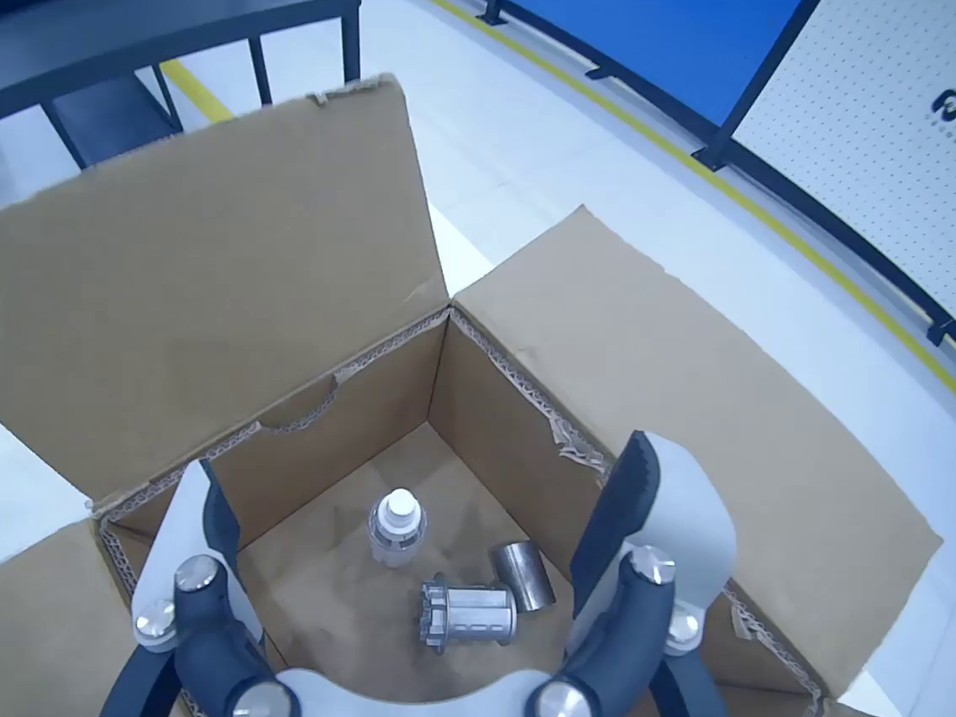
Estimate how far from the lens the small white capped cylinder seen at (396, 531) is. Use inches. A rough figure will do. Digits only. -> 10
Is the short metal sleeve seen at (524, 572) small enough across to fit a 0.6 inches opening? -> no
